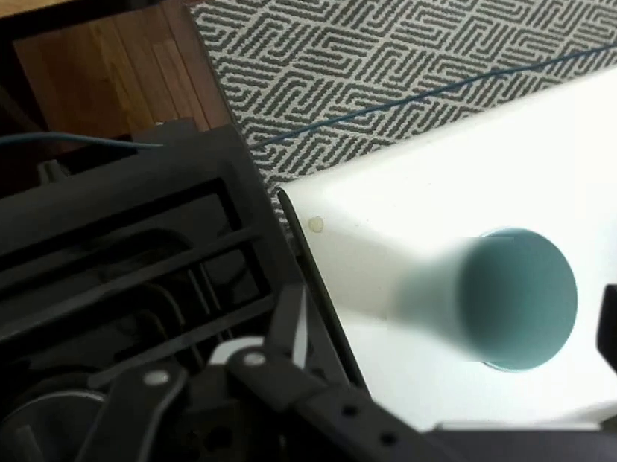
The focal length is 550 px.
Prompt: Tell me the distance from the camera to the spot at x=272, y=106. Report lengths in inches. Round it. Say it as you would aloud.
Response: fifty-seven inches

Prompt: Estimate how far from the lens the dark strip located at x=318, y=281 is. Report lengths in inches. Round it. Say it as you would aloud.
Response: seventeen inches

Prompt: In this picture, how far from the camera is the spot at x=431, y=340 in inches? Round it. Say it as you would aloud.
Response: eighteen inches

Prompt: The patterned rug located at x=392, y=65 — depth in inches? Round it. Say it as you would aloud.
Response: sixty inches

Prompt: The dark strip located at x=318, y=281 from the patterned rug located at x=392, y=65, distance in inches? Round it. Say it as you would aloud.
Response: forty-eight inches

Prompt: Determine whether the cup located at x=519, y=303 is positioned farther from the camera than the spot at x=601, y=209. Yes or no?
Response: no

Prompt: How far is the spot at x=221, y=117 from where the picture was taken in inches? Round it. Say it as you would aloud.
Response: fifty-five inches

